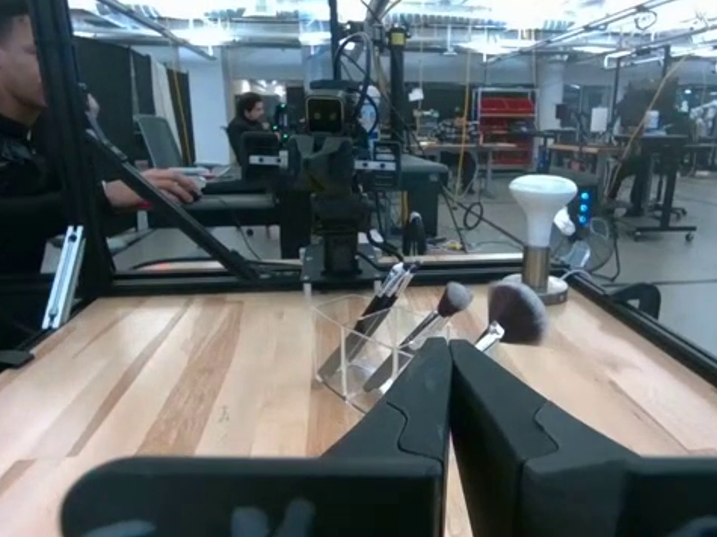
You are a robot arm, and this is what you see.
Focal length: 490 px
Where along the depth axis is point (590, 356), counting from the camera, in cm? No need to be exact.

53 cm.

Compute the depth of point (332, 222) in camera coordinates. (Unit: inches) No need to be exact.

29 in.

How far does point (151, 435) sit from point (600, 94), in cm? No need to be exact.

468 cm.

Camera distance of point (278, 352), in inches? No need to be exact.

22 in.

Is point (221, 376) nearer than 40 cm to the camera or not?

No.

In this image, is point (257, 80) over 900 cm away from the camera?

No.

